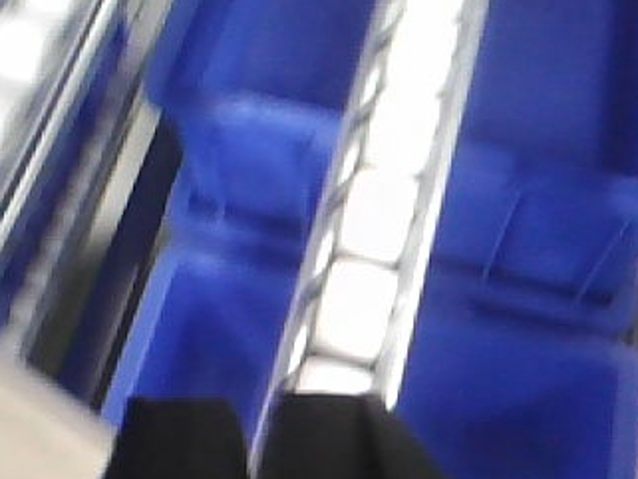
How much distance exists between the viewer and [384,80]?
36.2 centimetres

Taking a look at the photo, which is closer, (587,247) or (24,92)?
(24,92)

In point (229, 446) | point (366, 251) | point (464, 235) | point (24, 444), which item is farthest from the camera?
point (464, 235)

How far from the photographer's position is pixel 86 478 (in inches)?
8.49

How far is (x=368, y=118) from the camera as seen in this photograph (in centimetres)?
35.6

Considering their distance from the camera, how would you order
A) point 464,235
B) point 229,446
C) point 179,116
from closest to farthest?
point 229,446 → point 179,116 → point 464,235

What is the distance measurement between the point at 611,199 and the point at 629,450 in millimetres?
181

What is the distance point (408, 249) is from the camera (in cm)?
33.1

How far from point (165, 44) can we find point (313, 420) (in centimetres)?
54.2

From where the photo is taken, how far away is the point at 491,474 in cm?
82.5

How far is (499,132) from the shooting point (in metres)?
0.697

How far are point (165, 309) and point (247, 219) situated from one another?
9.4cm

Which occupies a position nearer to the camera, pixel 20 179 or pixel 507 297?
pixel 20 179

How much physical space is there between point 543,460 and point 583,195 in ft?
0.936

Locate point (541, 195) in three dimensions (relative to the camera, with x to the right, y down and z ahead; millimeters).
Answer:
(136, -27, 618)

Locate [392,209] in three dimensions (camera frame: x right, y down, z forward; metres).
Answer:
(0.025, -0.010, 0.334)

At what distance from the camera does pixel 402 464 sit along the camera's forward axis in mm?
101

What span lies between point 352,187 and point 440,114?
43 mm

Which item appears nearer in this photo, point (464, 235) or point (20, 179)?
point (20, 179)

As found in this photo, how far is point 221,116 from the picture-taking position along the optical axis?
602mm

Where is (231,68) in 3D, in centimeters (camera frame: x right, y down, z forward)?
(-6.5, -12.9, 73.7)

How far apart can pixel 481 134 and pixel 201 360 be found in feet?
0.977

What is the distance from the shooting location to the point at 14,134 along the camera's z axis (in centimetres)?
34.6
